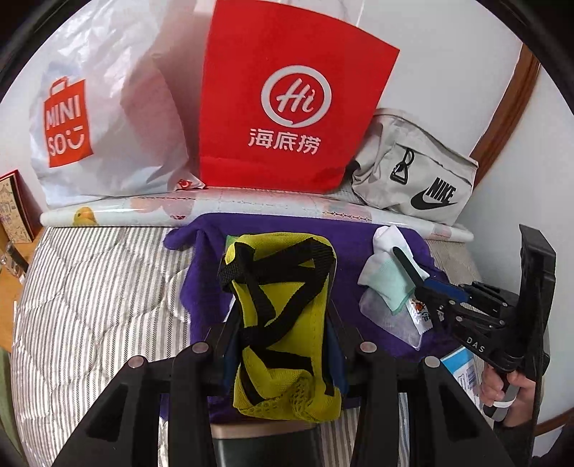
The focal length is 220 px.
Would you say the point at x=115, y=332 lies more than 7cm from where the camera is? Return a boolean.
True

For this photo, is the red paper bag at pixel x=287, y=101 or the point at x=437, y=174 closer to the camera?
The red paper bag at pixel x=287, y=101.

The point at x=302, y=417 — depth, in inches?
3.3in.

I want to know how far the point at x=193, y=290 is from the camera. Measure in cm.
18.6cm.

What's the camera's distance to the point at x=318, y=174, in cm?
32.2cm.

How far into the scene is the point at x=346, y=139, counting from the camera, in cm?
27.6cm.

